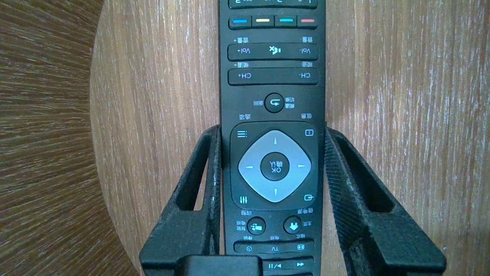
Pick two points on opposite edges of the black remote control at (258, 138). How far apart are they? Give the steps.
Actual span ≈ 4.6 cm
Opposite edges: (222, 138), (323, 138)
Span in pixels = 323 - 222 = 101 px
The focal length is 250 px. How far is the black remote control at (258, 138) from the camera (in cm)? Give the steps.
Depth = focal length × actual span / span in pixels = 250 × 4.6 / 101 = 11.4 cm
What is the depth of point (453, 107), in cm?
13.0
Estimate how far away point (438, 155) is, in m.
0.14
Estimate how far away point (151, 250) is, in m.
0.07
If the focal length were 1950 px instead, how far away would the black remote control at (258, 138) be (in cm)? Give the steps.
Depth = focal length × actual span / span in pixels = 1950 × 4.6 / 101 = 88.8 cm
